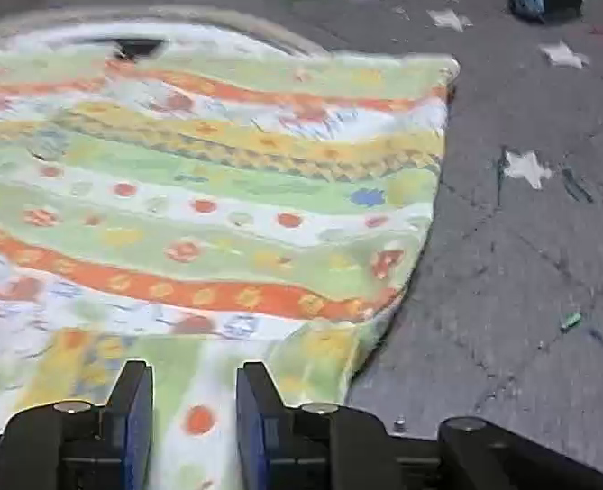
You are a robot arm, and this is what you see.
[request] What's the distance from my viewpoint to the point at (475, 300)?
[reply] Depth: 22.5 centimeters.
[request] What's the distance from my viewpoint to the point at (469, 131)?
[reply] Depth: 29.9 centimeters.
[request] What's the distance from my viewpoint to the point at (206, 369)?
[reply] Depth: 19.2 centimeters.
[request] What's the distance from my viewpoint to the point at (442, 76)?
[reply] Depth: 30.5 centimeters.
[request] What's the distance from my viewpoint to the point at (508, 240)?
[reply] Depth: 24.7 centimeters.
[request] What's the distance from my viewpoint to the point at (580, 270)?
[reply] Depth: 23.5 centimeters.
